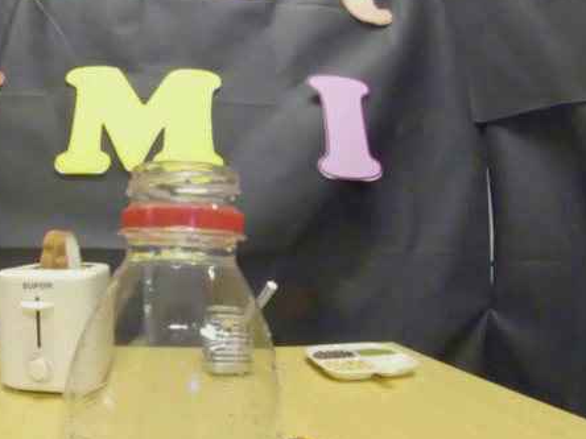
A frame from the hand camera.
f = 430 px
Point (48,290) vs the small tray at (362,360), which is nearer the lens? point (48,290)
Find the depth of point (424,313). Somewhere near 96.1 cm.
Distance from camera: which is greater, point (310,264) or the toaster at (45,326)? It's point (310,264).
Which object has the greater depth, point (388,375) or point (86,270)? The more distant is point (388,375).
depth of point (523,201) Close to 98.6 cm.
Depth to point (434,310), please. Somewhere near 97.1 cm.
I need the actual distance from point (388,375) to the toaster at (45,326), not the on-screen one. About 46.0 cm apart.
